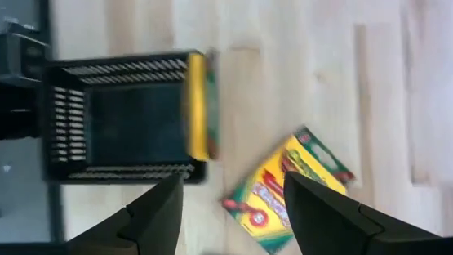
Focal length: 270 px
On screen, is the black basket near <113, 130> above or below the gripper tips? Above.
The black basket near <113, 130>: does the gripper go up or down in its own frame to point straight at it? Down.
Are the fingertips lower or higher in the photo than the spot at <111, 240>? Higher.
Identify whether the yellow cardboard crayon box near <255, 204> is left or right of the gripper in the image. Right.
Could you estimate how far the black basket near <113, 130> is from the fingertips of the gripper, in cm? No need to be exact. 22cm.
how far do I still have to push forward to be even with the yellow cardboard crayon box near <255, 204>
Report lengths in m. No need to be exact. 0.13m.
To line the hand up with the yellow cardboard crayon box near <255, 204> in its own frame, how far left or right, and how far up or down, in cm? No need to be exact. Right 3cm and down 9cm.
